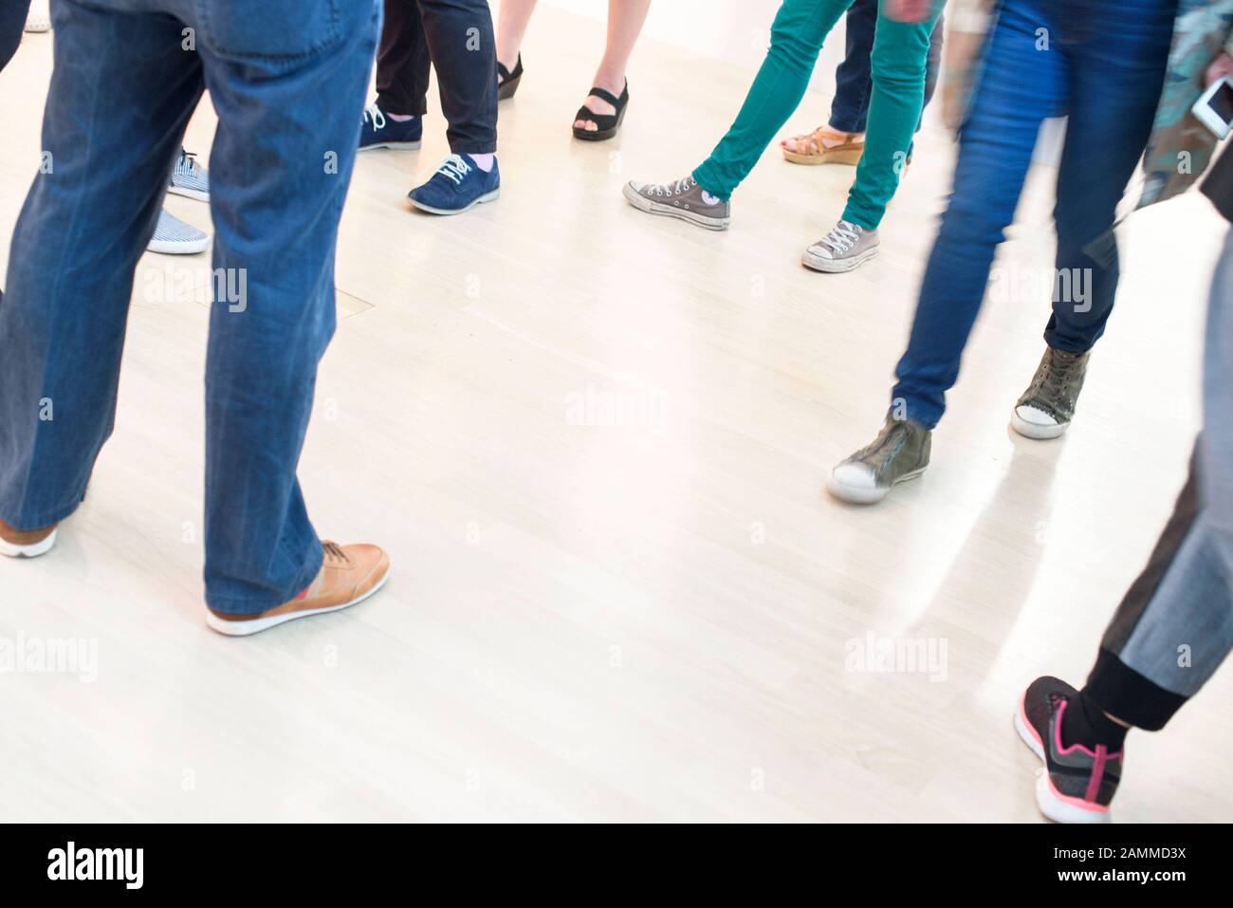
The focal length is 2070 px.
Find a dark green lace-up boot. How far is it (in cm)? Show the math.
Pixel: (1051, 395)
Edge pixels: (1027, 436), (1074, 353)
Size in the image = √((1074 - 1027)² + (436 - 353)²) = 95 px
Real size ≈ 18.1 cm
Distance = focal length · real size / size in the image = 2070 · 18.1 / 95 = 394.4 cm
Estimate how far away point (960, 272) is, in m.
3.426
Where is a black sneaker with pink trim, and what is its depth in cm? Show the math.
Pixel: (1064, 764)
Edge pixels: (1034, 681), (1094, 822)
Size in the image = √((1094 - 1034)² + (822 - 681)²) = 153 px
Real size ≈ 22.4 cm
Distance = focal length · real size / size in the image = 2070 · 22.4 / 153 = 303.1 cm
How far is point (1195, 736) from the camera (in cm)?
320.1
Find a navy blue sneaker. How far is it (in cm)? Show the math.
Pixel: (456, 186)
Edge pixels: (411, 201), (500, 173)
Size in the image = √((500 - 411)² + (201 - 173)²) = 93 px
Real size ≈ 19.6 cm
Distance = focal length · real size / size in the image = 2070 · 19.6 / 93 = 436.3 cm
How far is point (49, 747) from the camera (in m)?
2.892
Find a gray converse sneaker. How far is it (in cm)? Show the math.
Pixel: (679, 202)
Edge pixels: (621, 189), (731, 214)
Size in the image = √((731 - 621)² + (214 - 189)²) = 113 px
Real size ≈ 24.7 cm
Distance = focal length · real size / size in the image = 2070 · 24.7 / 113 = 452.5 cm
